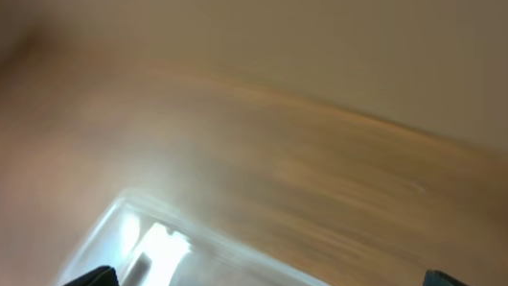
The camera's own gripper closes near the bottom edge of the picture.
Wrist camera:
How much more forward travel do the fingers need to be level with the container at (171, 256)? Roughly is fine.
About 12 in, forward only.
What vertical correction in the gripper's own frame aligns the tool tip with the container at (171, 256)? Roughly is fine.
It's 10 in down in the gripper's frame.
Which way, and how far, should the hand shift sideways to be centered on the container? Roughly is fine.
From here, 6 in to the left.
